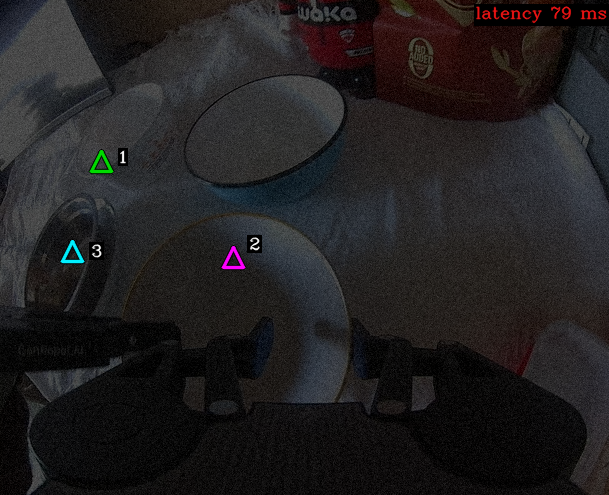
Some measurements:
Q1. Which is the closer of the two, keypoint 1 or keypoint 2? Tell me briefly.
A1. Of keypoint 1 and keypoint 2, the camera is closer to keypoint 2.

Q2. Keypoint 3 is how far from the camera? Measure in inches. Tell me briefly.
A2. The distance between the lens and keypoint 3 is 11.0 in.

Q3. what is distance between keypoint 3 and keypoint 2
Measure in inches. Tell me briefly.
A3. As the crow flies, keypoint 3 to keypoint 2 is 11.2 in.

